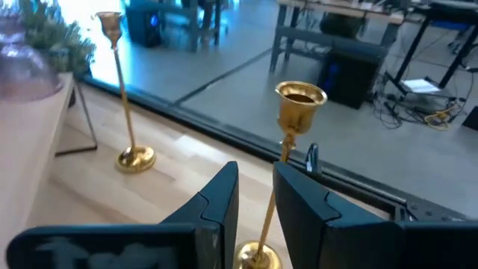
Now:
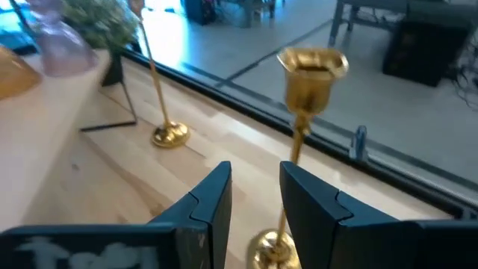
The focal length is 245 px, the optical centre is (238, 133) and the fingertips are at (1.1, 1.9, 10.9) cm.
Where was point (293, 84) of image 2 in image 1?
[285, 109]
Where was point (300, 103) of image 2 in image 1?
[292, 124]
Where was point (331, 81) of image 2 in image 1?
[315, 107]
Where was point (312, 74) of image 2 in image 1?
[300, 101]
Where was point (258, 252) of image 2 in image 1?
[241, 263]
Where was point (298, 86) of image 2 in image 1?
[290, 110]
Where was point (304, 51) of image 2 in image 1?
[292, 84]
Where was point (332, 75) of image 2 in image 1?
[317, 102]
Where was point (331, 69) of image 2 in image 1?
[316, 98]
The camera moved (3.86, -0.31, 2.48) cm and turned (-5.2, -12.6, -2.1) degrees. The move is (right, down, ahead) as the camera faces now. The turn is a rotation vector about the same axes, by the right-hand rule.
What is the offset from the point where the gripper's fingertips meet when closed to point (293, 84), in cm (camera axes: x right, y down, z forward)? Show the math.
Match in image 1: (285, 109)
Lens distortion: small
With the camera's turn undone = (285, 109) rotated by (5.2, 12.6, 2.1) degrees = (347, 87)
Shift in x = 347 - 293 = 54 px
Pixels from centre = 347 - 238 = 109 px
Depth = (focal length × move right - pixels from centre × move ahead) / shift = (245 × 3.86 - 109 × 2.48) / 54 = (945.7 - 270.32) / 54 = 675.38 / 54 = 12.5 cm
Right of the camera = (x - centre x) × depth / focal length = (293 - 238) × 12.5 / 245 = 2.8 cm
Down from the camera = (y - centre y) × depth / focal length = (84 - 133) × 12.5 / 245 = -2.5 cm
Offset = (right, down, depth) - fingertips = (2.8, -2.5, 12.5) - (1.1, 1.9, 10.9) = (1.7, -4.4, 1.6) cm
If I closed now, would that point be between the fingertips? no
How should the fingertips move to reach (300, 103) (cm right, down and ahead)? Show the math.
Match in image 1: (292, 124)
Lens distortion: small
With the camera's turn undone = (292, 124) rotated by (5.2, 12.6, 2.1) degrees = (354, 103)
Shift in x = 354 - 300 = 54 px
Pixels from centre = 354 - 238 = 116 px
Depth = (focal length × move right - pixels from centre × move ahead) / shift = (245 × 3.86 - 116 × 2.48) / 54 = (945.7 - 287.68) / 54 = 658.02 / 54 = 12.2 cm
Right of the camera = (x - centre x) × depth / focal length = (300 - 238) × 12.2 / 245 = 3.1 cm
Down from the camera = (y - centre y) × depth / focal length = (103 - 133) × 12.2 / 245 = -1.5 cm
Offset = (right, down, depth) - fingertips = (3.1, -1.5, 12.2) - (1.1, 1.9, 10.9) = (2.0, -3.4, 1.3) cm
If I closed now, would that point be between the fingertips? no
